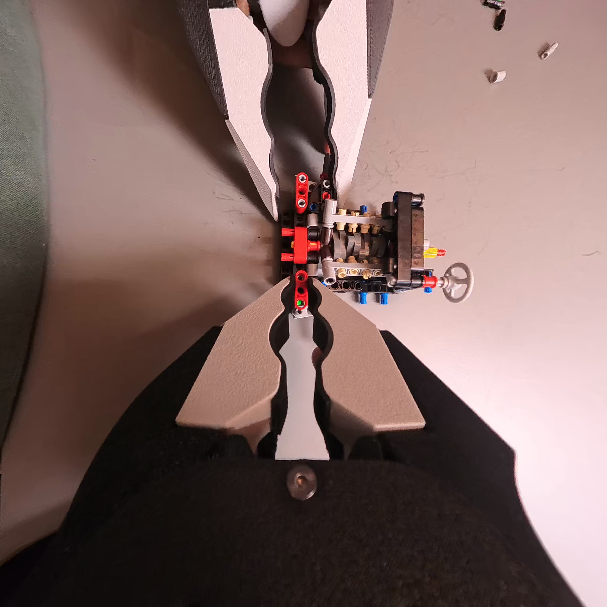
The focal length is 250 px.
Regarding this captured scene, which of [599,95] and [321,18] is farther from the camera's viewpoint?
[599,95]

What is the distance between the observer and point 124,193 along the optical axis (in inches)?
6.90

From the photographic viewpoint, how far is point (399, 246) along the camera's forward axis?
0.468 feet

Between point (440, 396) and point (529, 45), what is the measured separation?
0.338m

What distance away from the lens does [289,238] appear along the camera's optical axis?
176mm

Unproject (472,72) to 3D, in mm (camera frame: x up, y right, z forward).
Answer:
(196, 143, 216)

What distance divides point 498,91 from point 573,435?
288 millimetres

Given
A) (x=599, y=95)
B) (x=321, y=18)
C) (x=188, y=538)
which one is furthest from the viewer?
(x=599, y=95)

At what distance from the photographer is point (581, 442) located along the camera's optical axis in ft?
0.656

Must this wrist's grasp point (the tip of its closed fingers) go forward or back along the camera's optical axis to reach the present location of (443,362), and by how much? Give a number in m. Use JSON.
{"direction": "forward", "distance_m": 0.040}

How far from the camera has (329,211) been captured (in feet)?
0.501

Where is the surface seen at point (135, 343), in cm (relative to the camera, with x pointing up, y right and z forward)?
(-2.6, -11.1, 16.8)

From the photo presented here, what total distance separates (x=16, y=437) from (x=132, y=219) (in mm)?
152

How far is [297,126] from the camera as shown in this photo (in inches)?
7.65

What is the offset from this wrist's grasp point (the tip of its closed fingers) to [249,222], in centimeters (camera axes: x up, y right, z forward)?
(4.4, -3.9, 3.1)

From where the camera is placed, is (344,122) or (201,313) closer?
(344,122)

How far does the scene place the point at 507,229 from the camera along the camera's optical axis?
20.8 cm

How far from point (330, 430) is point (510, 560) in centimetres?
4.4

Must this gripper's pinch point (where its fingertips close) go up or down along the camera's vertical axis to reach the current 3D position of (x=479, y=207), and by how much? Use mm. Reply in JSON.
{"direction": "up", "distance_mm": 64}

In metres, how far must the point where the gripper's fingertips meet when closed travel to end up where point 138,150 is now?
0.151

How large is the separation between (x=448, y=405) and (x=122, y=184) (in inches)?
8.83

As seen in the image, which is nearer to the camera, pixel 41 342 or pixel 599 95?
pixel 41 342

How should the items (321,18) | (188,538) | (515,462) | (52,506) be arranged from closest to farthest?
(188,538) < (321,18) < (52,506) < (515,462)

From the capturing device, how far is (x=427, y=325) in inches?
7.62

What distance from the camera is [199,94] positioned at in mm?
187

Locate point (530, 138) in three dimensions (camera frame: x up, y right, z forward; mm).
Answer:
(141, 193, 218)

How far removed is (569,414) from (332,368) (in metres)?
0.244
